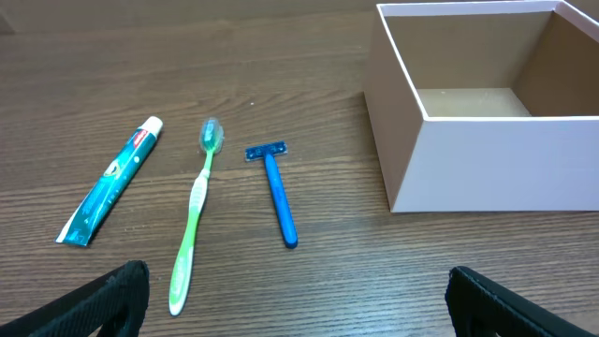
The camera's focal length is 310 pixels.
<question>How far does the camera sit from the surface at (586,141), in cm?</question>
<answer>Roughly 20.5cm.</answer>
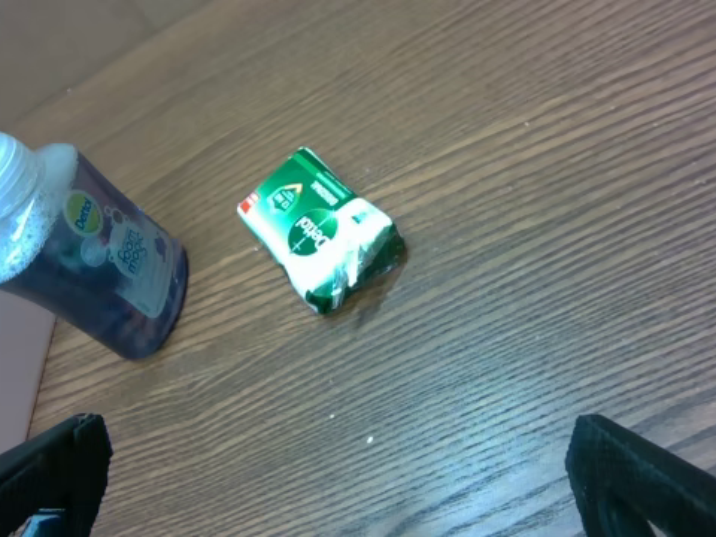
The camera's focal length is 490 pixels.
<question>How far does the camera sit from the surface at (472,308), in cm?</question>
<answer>Roughly 22.0cm.</answer>
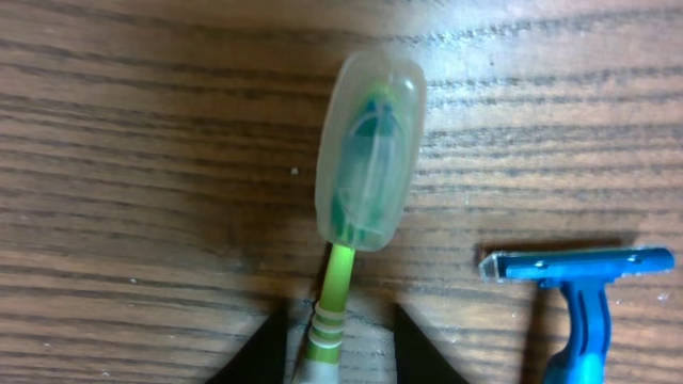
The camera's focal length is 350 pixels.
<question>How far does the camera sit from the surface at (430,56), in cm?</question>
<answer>Roughly 7.7cm.</answer>
